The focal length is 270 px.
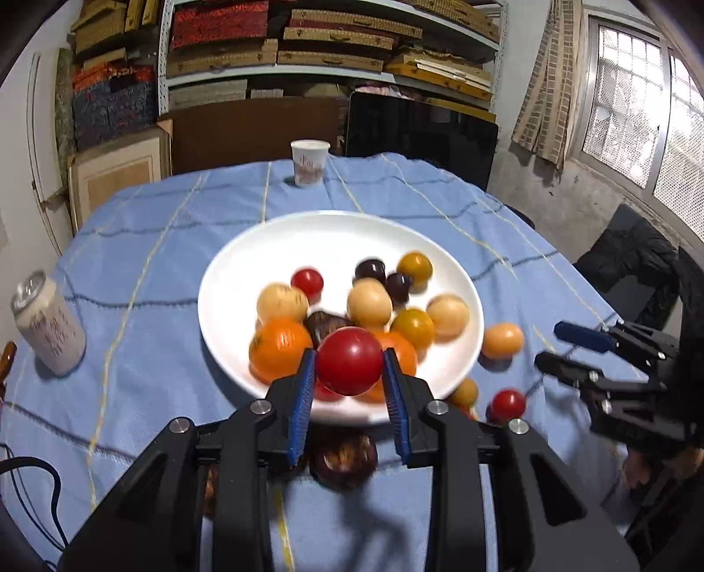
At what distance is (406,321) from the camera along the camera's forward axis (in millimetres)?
202

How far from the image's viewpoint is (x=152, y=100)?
81.3cm

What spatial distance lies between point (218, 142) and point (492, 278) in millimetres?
1264

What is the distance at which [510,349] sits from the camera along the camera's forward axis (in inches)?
8.18

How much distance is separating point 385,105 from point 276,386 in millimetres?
1380

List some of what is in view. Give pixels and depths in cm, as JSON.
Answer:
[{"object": "red tomato", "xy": [349, 361], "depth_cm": 10.5}]

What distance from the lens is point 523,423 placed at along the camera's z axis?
2.49 inches

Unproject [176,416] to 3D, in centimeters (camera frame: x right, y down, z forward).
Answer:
(-12.9, 9.4, 15.6)

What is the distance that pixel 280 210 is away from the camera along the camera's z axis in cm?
40.9

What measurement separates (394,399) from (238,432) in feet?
0.176

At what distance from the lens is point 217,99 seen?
0.939 meters

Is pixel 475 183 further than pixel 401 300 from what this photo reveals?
Yes

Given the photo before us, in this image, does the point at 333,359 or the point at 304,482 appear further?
the point at 304,482

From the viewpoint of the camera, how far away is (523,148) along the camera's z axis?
1245 mm

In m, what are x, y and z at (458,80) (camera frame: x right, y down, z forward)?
(0.631, -1.200, 1.105)

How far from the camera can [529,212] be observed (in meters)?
1.350

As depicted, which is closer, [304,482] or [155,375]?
[304,482]

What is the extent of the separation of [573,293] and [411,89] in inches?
57.23
